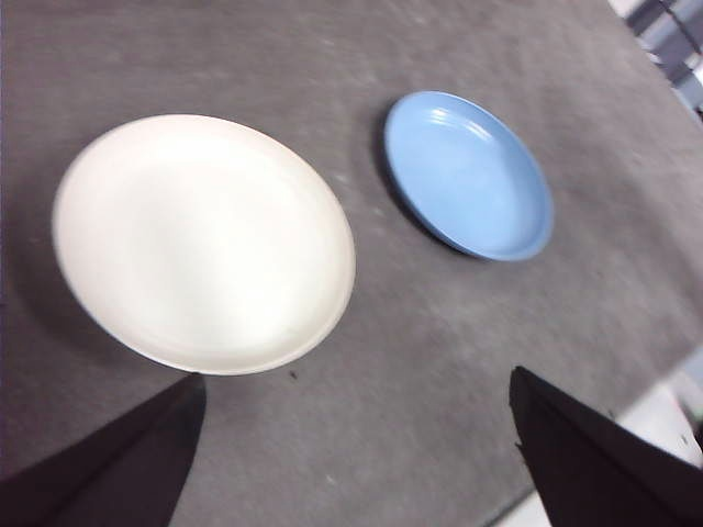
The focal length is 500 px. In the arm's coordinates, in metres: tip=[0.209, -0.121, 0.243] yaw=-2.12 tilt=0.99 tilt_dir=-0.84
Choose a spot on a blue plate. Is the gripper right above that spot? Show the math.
Blue plate: at (467, 176)
Where the gripper would land: (208, 503)
Offset right in the picture ≈ 0.217 m
Offset up in the picture ≈ 0.329 m
Picture right, in the arm's axes = (cos(yaw), sin(yaw)) = (cos(-2.12), sin(-2.12)) = (-0.522, -0.853)
Picture up, in the arm's axes = (-sin(yaw), cos(yaw)) = (0.853, -0.522)
Move = offset right · picture right + offset up · picture up = 0.217 · (-0.522, -0.853) + 0.329 · (0.853, -0.522) = (0.167, -0.357) m
Goal = tip + move = (0.209, -0.121) + (0.167, -0.357) = (0.376, -0.478) m
Distance to move = √(0.167² + (-0.357)²) = 0.394 m
Lined up (within 0.02 m)? 0.394 ≥ 0.02, so no
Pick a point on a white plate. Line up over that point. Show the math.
White plate: at (203, 242)
Where the gripper would land: (208, 503)
Offset right in the picture ≈ -0.034 m
Offset up in the picture ≈ 0.173 m
Picture right, in the arm's axes = (cos(yaw), sin(yaw)) = (cos(-2.12), sin(-2.12)) = (-0.522, -0.853)
Picture up, in the arm's axes = (-sin(yaw), cos(yaw)) = (0.853, -0.522)
Move = offset right · picture right + offset up · picture up = -0.034 · (-0.522, -0.853) + 0.173 · (0.853, -0.522) = (0.165, -0.061) m
Goal = tip + move = (0.209, -0.121) + (0.165, -0.061) = (0.374, -0.182) m
Distance to move = √(0.165² + (-0.061)²) = 0.176 m
Already lined up (within 0.02 m)? 0.176 ≥ 0.02, so no
